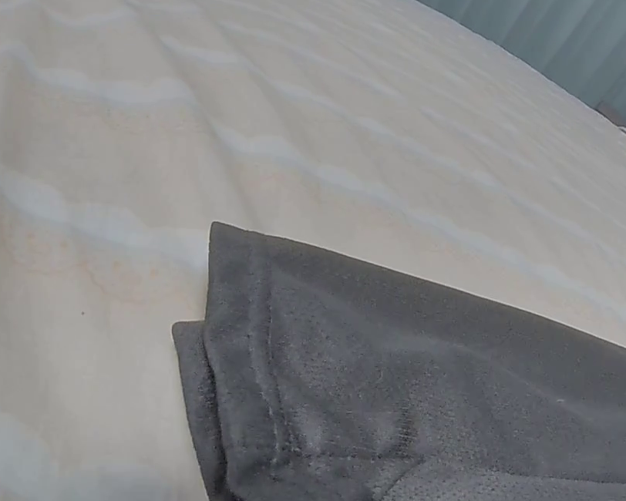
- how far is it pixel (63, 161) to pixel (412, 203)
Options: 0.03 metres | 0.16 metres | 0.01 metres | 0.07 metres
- 0.16 metres
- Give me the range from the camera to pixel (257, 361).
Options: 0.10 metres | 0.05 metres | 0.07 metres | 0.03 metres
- 0.10 metres
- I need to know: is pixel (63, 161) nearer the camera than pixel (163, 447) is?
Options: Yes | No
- No
